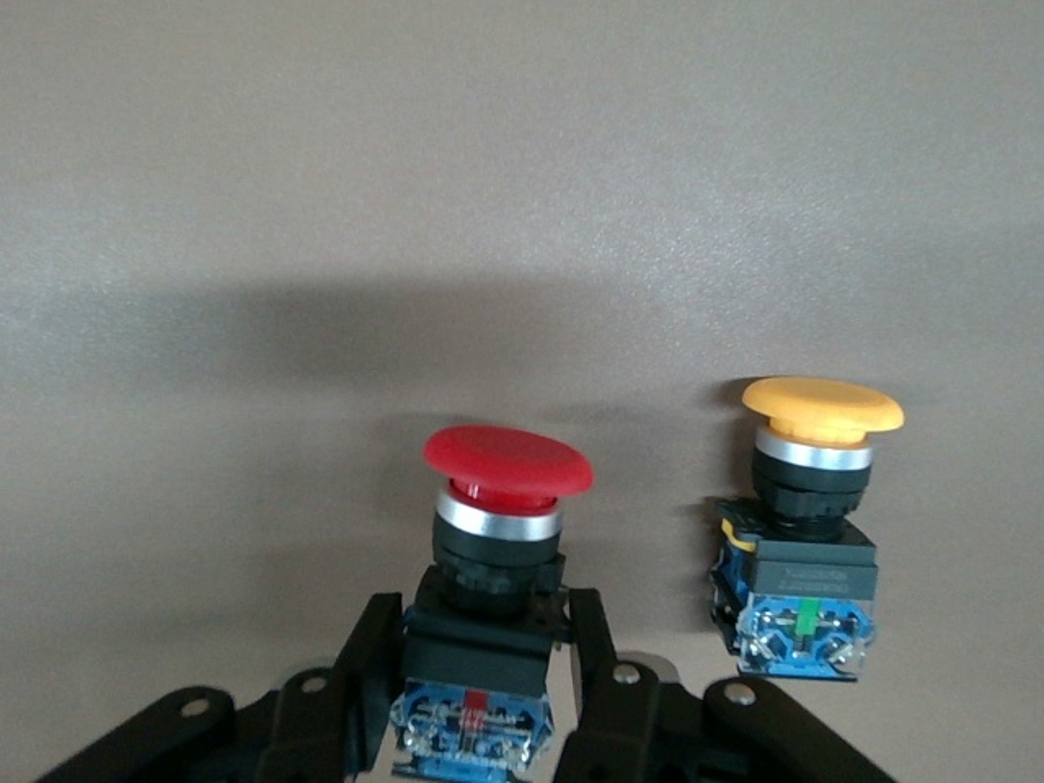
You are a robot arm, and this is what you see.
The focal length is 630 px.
Input: please estimate depth for the red-capped button
Answer in inches.
Output: 5.5 inches
Input: what length is the red-capped button
Answer in inches.
Output: 1.5 inches
